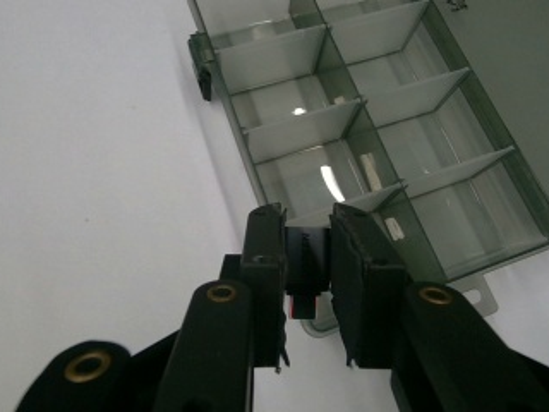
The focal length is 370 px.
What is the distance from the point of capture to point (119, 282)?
19.5 cm

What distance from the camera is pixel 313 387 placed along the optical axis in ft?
0.608

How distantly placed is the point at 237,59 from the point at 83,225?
4.89 inches

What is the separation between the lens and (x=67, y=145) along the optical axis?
217 mm

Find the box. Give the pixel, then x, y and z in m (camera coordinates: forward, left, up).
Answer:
[309,127], at (0.199, -0.019, 0.041)

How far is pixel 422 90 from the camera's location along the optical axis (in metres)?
0.203

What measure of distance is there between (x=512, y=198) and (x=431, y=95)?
7.8cm

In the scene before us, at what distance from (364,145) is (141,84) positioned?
5.58 inches

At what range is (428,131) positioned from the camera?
9.16 inches

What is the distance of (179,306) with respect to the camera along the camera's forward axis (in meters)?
0.193

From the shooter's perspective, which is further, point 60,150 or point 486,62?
point 486,62

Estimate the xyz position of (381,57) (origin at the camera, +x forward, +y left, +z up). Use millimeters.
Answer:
(247, -71, 98)

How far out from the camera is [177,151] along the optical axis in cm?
21.9

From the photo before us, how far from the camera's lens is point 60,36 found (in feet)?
0.785

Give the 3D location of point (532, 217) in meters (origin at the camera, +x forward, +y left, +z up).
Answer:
(0.189, -0.130, -0.006)

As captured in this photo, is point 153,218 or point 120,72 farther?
point 120,72

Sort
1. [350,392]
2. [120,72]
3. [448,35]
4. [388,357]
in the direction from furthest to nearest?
[120,72]
[448,35]
[350,392]
[388,357]

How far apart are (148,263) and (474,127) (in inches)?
8.30
